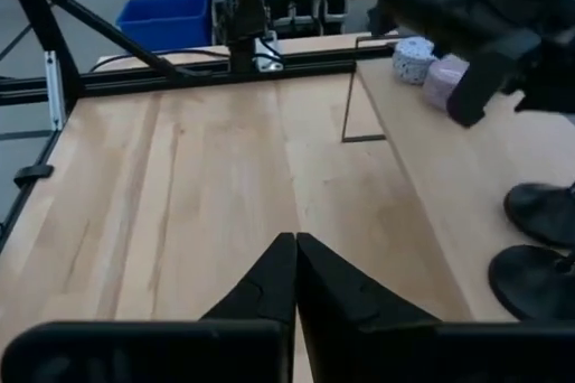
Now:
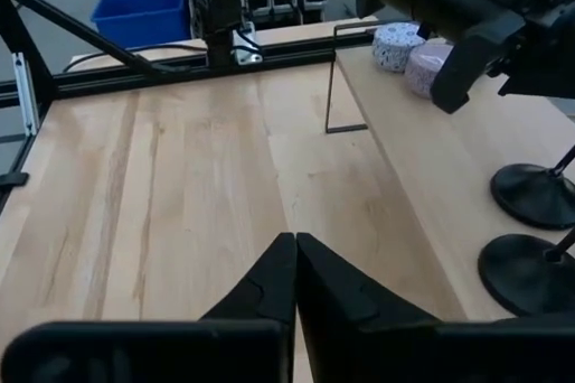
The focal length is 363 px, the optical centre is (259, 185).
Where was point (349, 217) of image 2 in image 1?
[362, 224]
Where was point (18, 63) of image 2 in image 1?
[49, 61]
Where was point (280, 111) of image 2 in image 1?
[298, 118]
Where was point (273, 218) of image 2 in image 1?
[286, 221]
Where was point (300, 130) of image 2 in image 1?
[317, 137]
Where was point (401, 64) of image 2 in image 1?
[420, 76]
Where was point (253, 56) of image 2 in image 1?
[274, 64]
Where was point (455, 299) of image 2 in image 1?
[465, 304]
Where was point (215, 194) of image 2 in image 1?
[231, 195]
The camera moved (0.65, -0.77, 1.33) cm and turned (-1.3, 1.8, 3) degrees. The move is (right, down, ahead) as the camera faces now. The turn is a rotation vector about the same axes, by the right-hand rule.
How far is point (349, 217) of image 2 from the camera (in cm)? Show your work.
Match in image 1: (362, 224)
Lens distortion: small
Without the rotation = (362, 224) rotated by (1.3, -1.8, -3) degrees = (351, 210)
Parallax in y = 210 - 217 = -7 px, too small to triangulate
Depth ≈ 48.6 cm
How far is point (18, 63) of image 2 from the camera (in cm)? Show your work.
Match in image 1: (49, 61)
Lens distortion: small
Without the rotation = (49, 61) rotated by (1.3, -1.8, -3) degrees = (25, 61)
Parallax in x = 25 - 18 = 7 px, too small to triangulate
Depth ≈ 66.7 cm
